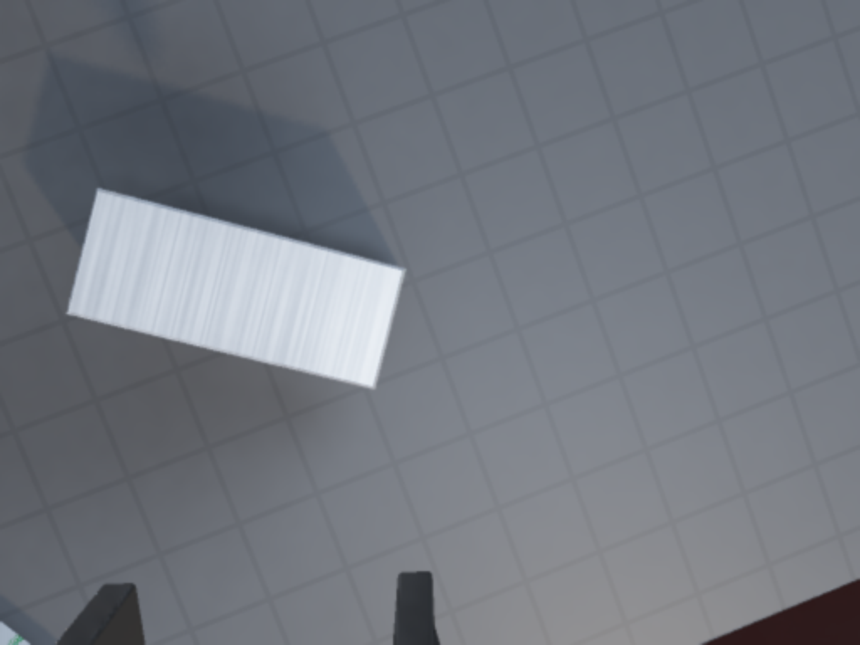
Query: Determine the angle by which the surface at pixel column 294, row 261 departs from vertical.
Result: 90°.
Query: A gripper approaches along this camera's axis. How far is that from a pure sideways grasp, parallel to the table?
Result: 85°.
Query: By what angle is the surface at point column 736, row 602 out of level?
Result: 0°.
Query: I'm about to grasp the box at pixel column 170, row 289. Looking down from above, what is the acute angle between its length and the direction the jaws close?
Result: 17°.
